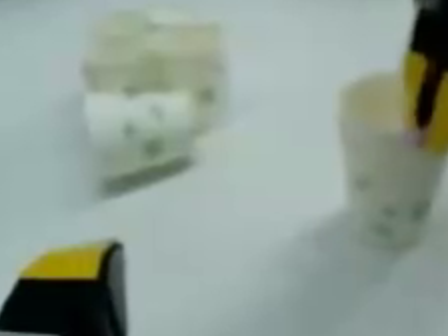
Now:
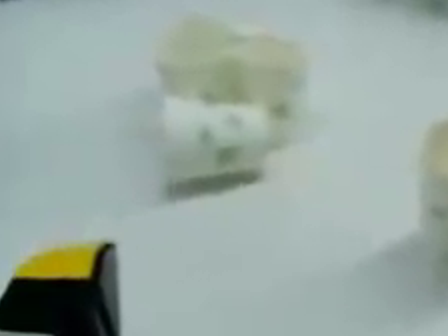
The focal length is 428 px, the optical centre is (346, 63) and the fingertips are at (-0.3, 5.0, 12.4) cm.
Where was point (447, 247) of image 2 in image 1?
[372, 218]
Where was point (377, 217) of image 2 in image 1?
[306, 193]
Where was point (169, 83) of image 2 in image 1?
[92, 80]
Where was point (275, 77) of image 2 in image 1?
[196, 62]
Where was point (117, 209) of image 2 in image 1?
[58, 213]
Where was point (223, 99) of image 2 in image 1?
[145, 90]
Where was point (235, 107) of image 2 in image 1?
[158, 97]
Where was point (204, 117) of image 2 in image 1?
[127, 111]
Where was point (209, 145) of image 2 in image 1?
[133, 139]
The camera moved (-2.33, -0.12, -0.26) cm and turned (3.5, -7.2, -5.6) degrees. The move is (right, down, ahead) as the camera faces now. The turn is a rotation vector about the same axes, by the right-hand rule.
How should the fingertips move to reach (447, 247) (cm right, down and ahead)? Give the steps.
In image 1: (372, 218)
Lens distortion: too large to triangulate
Estimated depth ≈ 24.2 cm
Right of the camera ≈ 6.2 cm
Down from the camera ≈ 11.3 cm
From the fingertips = (right, down, depth) − fingertips = (6.2, 11.3, 24.2) − (-0.3, 5.0, 12.4) = (6.5, 6.3, 11.8) cm
If I closed now, would that point be between the fingertips? no
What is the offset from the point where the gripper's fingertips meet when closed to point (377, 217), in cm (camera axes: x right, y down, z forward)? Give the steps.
In image 1: (306, 193)
Lens distortion: too large to triangulate
Estimated depth ≈ 30.6 cm
Right of the camera ≈ 2.3 cm
Down from the camera ≈ 11.5 cm
From the fingertips = (right, down, depth) − fingertips = (2.3, 11.5, 30.6) − (-0.3, 5.0, 12.4) = (2.6, 6.5, 18.2) cm
If I closed now, would that point be between the fingertips? no
